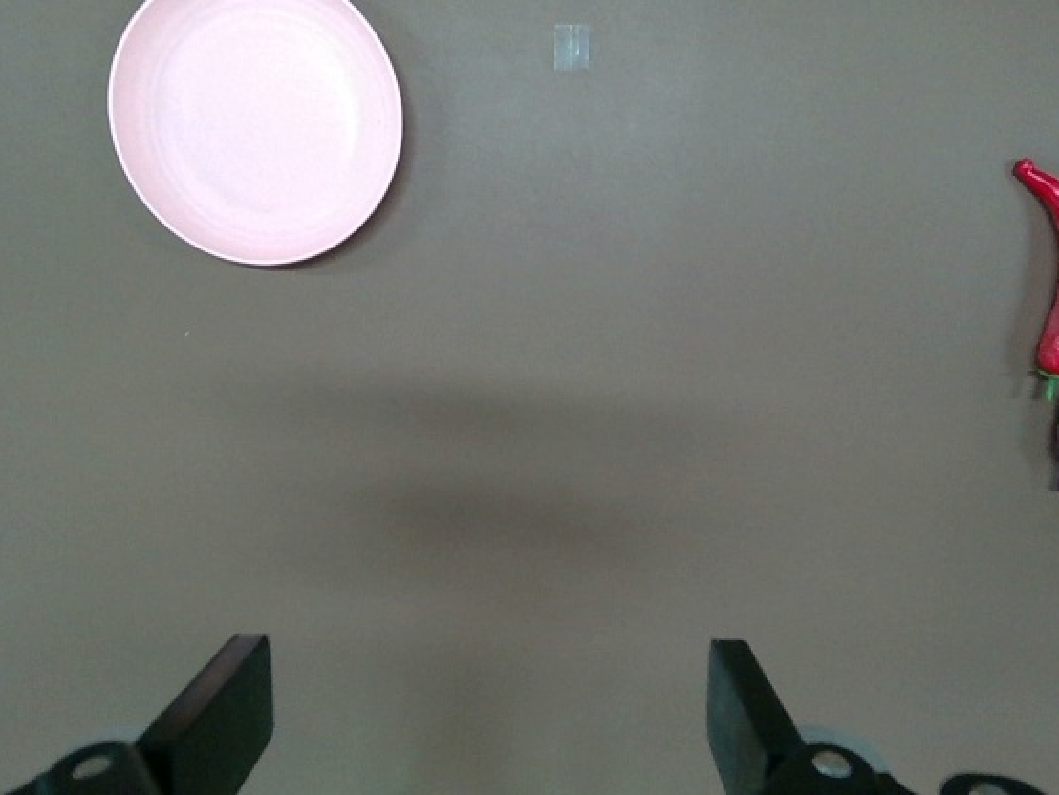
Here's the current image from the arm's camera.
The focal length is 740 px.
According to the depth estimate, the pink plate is 51.6 centimeters from the camera.
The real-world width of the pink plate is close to 20.0 centimeters.
